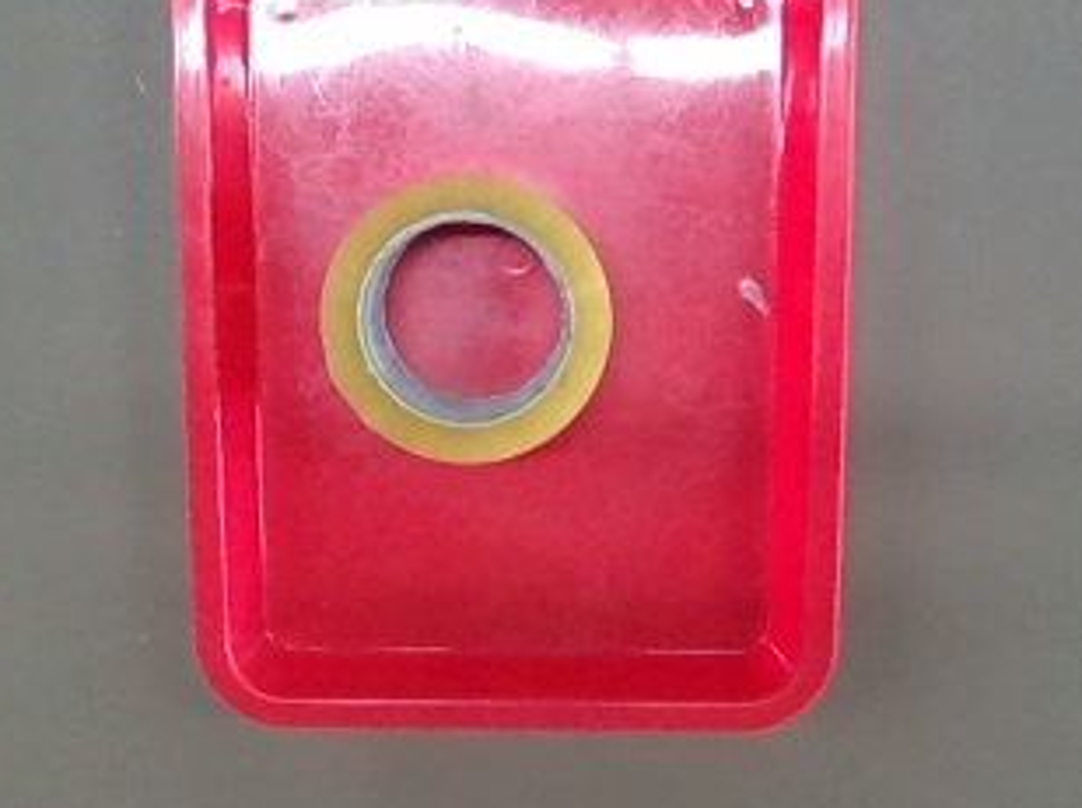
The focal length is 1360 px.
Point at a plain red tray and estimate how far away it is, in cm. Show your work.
Pixel: (639, 61)
Opposite edges: (187, 314), (845, 314)
Apparent span = 845 - 187 = 658 px
True span: about 26.3 cm
Depth = focal length * true span / apparent span = 1360 * 26.3 / 658 = 54.4 cm
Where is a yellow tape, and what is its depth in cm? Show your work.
Pixel: (442, 428)
Opposite edges: (323, 320), (611, 320)
Apparent span = 611 - 323 = 288 px
True span: about 11.1 cm
Depth = focal length * true span / apparent span = 1360 * 11.1 / 288 = 52.4 cm
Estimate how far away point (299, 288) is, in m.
0.571
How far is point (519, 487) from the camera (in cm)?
58.2
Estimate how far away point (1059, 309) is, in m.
0.564
